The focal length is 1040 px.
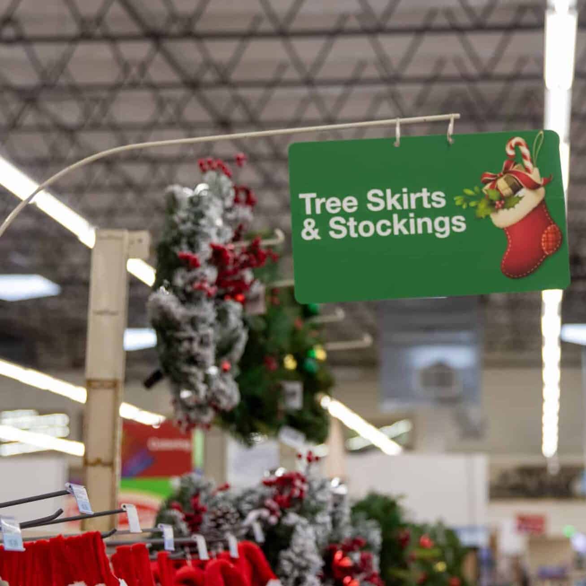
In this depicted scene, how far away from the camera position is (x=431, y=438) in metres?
30.0

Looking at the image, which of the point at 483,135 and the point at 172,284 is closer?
the point at 483,135

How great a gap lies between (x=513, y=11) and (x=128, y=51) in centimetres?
488

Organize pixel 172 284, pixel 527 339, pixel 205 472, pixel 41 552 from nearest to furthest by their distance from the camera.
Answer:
1. pixel 41 552
2. pixel 172 284
3. pixel 205 472
4. pixel 527 339

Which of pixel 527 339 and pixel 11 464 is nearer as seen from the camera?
pixel 11 464

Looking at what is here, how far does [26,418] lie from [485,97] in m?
19.2

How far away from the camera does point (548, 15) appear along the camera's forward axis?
28.9ft

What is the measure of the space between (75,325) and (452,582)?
2015cm

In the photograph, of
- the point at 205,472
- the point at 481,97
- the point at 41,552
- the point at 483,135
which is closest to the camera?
the point at 41,552

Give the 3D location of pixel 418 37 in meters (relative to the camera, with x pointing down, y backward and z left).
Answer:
(-3.18, -13.02, -1.57)

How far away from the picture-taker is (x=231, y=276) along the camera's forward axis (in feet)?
14.6

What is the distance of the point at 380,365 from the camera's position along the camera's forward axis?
50.1 ft

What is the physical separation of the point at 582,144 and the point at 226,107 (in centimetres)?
607

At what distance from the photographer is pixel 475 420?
30406 millimetres

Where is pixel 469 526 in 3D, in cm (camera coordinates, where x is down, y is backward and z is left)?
(340, -1525, -258)

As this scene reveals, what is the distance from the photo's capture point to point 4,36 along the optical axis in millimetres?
13070

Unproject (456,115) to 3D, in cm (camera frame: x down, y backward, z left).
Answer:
(-53, -312, -49)

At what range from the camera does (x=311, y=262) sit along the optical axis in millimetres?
3291

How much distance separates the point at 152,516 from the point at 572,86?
341 inches

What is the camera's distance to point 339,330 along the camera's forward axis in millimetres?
28953

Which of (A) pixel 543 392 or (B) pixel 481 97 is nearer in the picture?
(B) pixel 481 97

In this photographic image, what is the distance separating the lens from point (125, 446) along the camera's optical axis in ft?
37.9

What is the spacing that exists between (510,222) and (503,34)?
34.2ft
